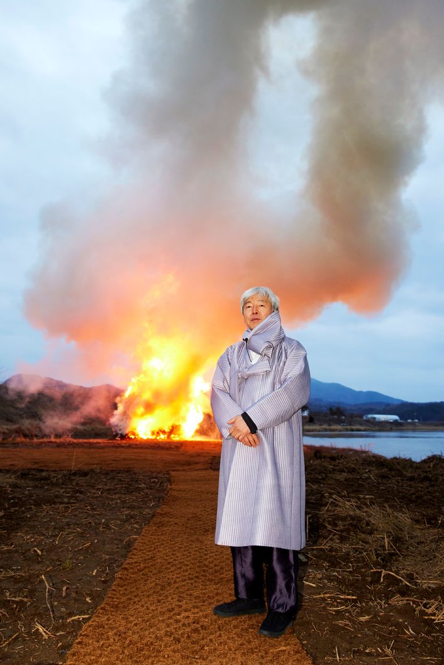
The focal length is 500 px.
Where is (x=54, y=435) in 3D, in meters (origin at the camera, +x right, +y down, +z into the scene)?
(-9.49, 5.88, 28.37)

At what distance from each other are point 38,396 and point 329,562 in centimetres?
5933

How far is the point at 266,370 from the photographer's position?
4325 millimetres

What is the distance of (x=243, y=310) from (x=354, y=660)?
2.81 m

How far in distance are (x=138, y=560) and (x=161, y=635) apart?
69.0 inches

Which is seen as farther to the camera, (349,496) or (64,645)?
(349,496)

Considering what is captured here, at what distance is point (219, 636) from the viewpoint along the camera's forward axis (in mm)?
3679

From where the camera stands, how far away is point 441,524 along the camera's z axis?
7078 mm

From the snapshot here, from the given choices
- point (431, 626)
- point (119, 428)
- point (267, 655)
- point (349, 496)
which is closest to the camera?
point (267, 655)

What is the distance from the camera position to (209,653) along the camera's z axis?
3419mm

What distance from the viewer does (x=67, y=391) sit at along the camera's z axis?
67.6 metres

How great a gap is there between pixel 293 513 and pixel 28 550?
3329 millimetres

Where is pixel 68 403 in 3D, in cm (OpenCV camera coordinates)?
(-1856, 870, 6070)

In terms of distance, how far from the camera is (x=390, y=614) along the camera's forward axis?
4.23m

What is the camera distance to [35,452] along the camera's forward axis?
15899 millimetres

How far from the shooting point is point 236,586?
13.5 feet

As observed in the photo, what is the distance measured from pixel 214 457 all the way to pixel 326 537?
9.07 m

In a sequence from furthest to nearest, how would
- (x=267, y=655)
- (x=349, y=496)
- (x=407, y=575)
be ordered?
(x=349, y=496), (x=407, y=575), (x=267, y=655)

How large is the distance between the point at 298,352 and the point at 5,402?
182 ft

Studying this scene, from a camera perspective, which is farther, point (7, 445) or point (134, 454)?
point (7, 445)

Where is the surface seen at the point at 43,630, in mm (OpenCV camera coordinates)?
(-1349, 2257, 3789)

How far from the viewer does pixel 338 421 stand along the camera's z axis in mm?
66725

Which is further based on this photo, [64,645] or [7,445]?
[7,445]
